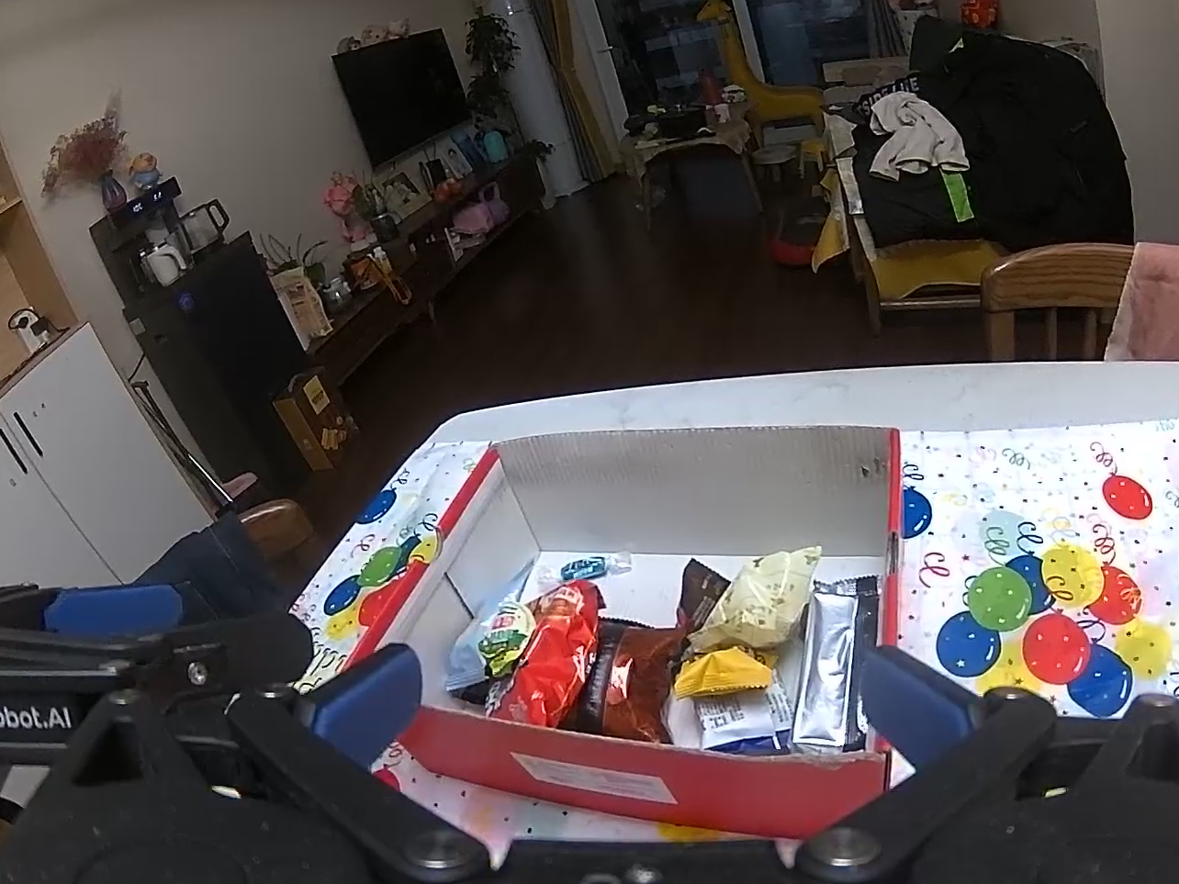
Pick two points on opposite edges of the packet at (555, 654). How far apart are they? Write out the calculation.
True size ≈ 3.7 cm
Edges: (526, 642), (589, 670)
Apparent size = √((589 - 526)² + (670 - 642)²) = 69 px
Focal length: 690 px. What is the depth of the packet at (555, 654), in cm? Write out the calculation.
Distance = focal length × true size / apparent size = 690 × 3.7 / 69 = 37.0 cm
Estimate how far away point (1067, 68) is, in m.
1.362
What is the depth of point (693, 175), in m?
3.840
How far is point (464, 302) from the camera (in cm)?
328.7
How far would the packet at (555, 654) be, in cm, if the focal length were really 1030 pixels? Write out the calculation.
Distance = focal length × true size / apparent size = 1030 × 3.7 / 69 = 55.2 cm
